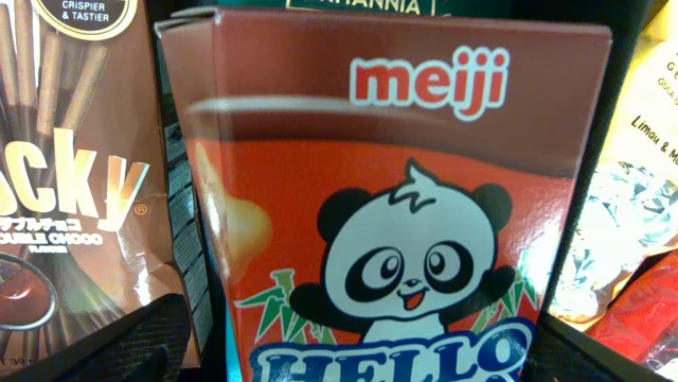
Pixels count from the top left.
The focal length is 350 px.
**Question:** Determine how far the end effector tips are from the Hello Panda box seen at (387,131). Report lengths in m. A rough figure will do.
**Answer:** Approx. 0.06 m.

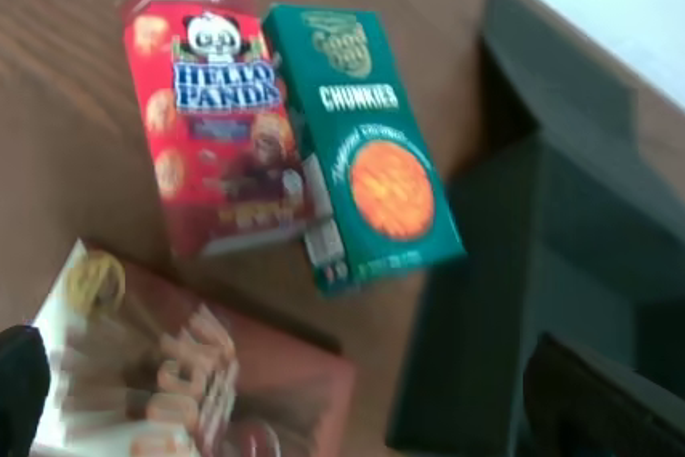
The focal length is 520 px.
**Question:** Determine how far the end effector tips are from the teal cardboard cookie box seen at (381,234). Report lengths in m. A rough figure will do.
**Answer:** Approx. 0.19 m.

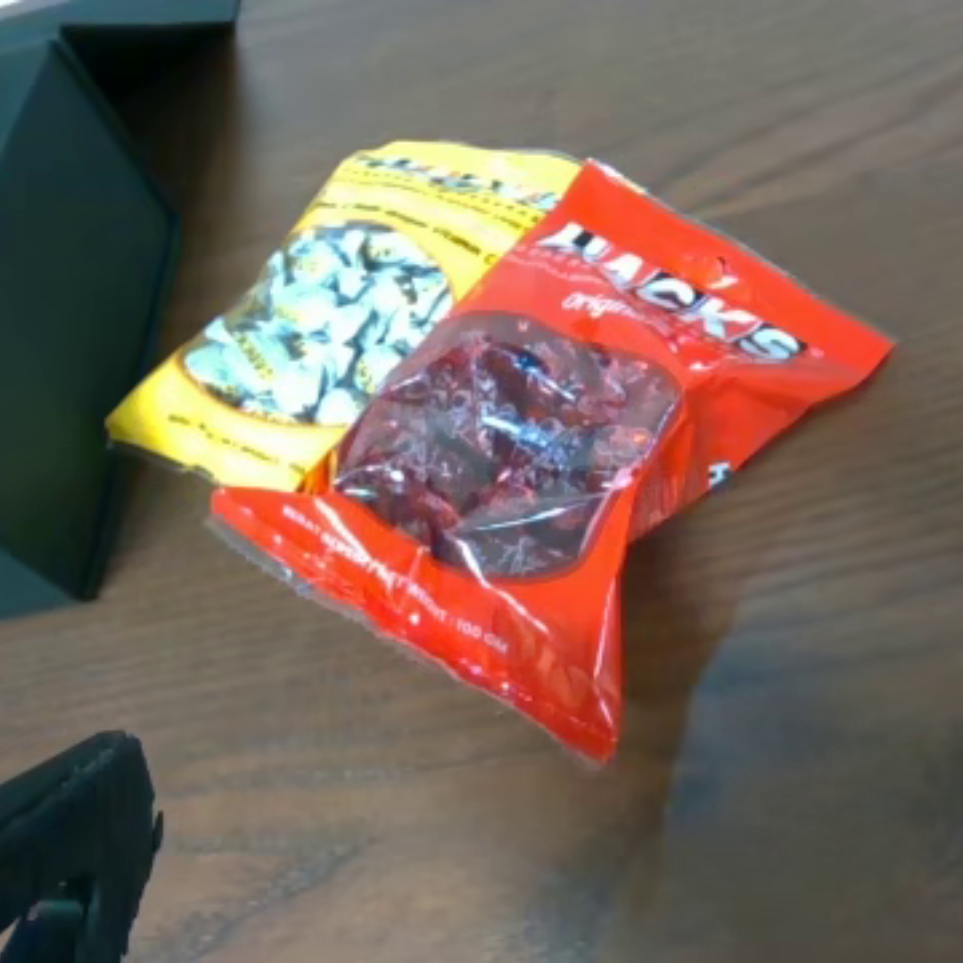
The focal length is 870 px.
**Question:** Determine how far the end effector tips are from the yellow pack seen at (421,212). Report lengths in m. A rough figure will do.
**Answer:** Approx. 0.23 m.

